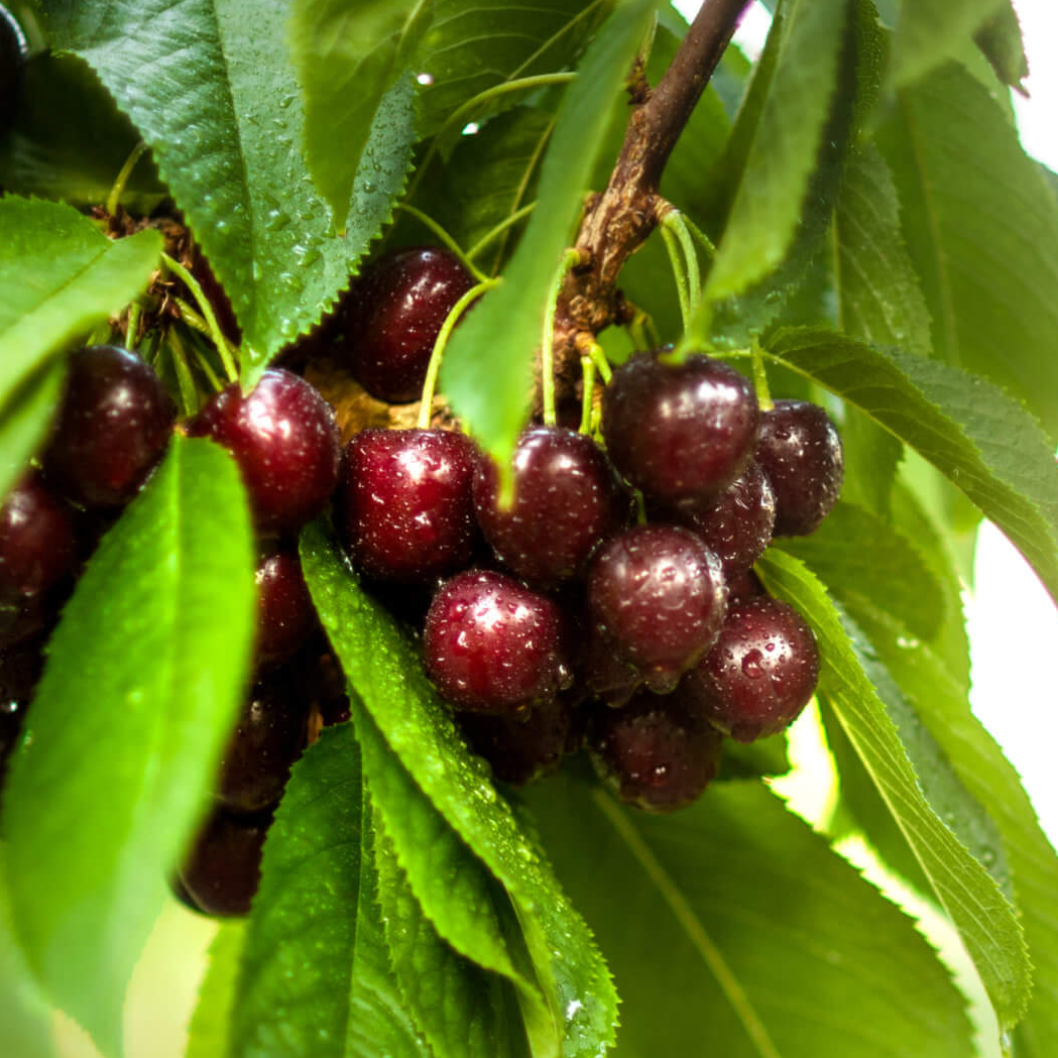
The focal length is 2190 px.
dist the dark purple fruit at (276,448) to the cherry at (108,427) in millimeters? Format: JSON

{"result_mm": 25}

How far back from the lens is the dark purple fruit at (276,448) in millimeters? Format: JSON

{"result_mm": 316}

Range to the cherry at (108,427) in millimeters? Format: JSON

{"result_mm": 301}

How far off is the surface at (656,402) from whoever took this picture in millimeters? Format: JSON

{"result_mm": 313}

distance from camera to the surface at (593,458) in millimeters? Format: JSON

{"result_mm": 327}

Distance from the surface at (593,458) to the surface at (299,603) in millimeters? Format: JSON

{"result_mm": 49}

distance camera the surface at (299,603)
Give it in millimeters. Format: JSON

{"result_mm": 326}

Find the depth of the surface at (392,509). Give it in millimeters. Format: JSON

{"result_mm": 328}

